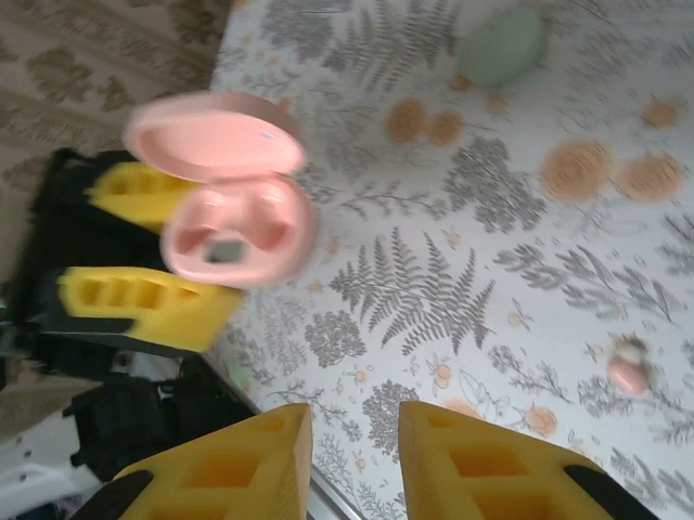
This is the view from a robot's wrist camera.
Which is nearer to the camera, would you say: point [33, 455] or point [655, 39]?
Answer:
point [655, 39]
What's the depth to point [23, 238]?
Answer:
17.8 centimetres
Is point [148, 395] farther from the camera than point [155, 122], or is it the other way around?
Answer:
point [148, 395]
